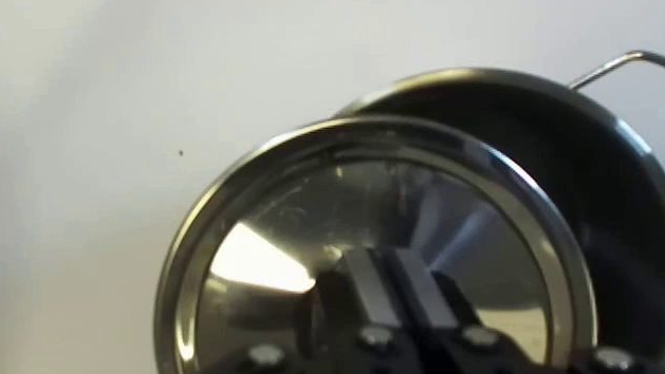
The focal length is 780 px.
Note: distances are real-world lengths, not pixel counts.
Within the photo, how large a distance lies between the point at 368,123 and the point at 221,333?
6.1cm

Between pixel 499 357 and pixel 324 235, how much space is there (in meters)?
0.07

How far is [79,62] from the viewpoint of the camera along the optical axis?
0.25 m

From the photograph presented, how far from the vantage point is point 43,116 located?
255 millimetres

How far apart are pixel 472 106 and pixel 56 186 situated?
14.0cm

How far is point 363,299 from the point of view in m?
0.15

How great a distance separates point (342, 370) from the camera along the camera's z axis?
12.0 centimetres

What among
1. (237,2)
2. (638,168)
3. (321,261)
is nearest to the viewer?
(321,261)

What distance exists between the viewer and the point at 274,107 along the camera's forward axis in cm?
25.0

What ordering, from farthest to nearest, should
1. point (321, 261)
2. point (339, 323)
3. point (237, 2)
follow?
point (237, 2) → point (321, 261) → point (339, 323)

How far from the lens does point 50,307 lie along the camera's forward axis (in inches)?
10.25

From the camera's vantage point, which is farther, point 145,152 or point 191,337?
point 145,152

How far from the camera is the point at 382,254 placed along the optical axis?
0.17m

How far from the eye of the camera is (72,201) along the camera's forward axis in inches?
10.11

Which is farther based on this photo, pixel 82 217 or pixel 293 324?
pixel 82 217

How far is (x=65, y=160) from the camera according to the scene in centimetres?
25.6

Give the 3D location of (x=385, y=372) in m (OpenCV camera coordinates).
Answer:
(0.008, 0.028, 0.120)

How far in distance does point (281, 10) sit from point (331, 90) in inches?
1.18

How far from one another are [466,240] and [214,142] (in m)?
0.10

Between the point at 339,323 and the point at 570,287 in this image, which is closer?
the point at 339,323

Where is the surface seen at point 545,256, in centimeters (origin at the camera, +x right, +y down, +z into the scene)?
(4.8, 1.6, 18.4)

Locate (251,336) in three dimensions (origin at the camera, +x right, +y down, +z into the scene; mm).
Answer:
(-20, 36, 186)

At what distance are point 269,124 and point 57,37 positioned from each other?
7.7 cm
